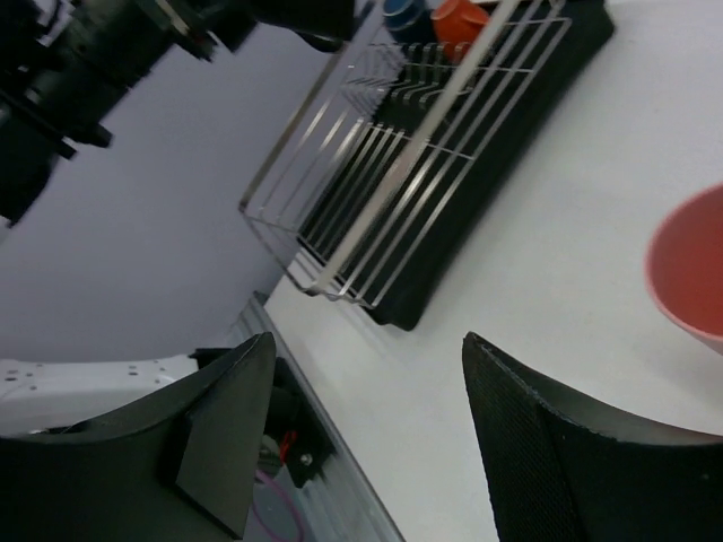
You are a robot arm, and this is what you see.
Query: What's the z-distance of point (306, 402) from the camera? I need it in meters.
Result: About 0.580 meters.
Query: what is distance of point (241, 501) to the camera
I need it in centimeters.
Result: About 11.1 centimeters.
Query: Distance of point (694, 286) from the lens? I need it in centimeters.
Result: About 25.5 centimeters.
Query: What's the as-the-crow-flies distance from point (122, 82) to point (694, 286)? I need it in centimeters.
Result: About 40.9 centimeters.
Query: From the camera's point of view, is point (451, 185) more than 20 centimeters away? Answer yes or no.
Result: Yes.
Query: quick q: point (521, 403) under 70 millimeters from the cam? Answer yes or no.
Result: No.
